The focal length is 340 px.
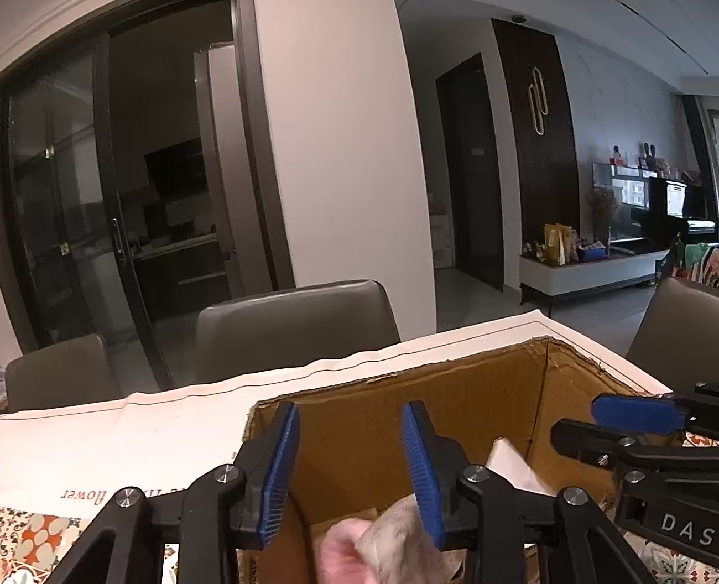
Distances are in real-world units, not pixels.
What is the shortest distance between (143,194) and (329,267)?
2.782 metres

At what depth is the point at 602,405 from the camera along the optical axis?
0.461 feet

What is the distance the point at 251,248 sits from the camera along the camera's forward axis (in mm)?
1396

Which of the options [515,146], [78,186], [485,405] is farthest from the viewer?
[515,146]

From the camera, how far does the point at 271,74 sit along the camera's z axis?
108.6cm

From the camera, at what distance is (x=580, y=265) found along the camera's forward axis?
2020mm

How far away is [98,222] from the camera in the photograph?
3.847 ft

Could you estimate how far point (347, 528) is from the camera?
0.185 meters

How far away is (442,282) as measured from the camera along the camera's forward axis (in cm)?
320.5

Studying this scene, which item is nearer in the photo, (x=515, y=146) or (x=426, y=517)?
(x=426, y=517)

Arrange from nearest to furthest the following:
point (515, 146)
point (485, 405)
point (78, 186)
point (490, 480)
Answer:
point (490, 480) < point (485, 405) < point (78, 186) < point (515, 146)

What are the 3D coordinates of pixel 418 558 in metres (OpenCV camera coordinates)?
(0.033, 0.142, 0.139)

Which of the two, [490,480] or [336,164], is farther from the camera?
[336,164]

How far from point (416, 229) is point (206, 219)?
8.398ft

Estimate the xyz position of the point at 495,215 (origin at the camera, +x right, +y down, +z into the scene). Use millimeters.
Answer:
(1152, -664, 2695)

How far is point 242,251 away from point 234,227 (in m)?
0.115

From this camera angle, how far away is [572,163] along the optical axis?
2.234 meters

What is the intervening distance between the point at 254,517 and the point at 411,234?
4.490 feet

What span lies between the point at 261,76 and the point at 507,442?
1.377m

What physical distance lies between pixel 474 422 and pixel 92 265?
5.438 ft

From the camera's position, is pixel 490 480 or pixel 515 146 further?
pixel 515 146

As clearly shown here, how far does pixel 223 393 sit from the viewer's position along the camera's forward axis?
0.492 meters

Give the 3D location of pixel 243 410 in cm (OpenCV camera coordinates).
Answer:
(-16.7, 16.7, 44.5)
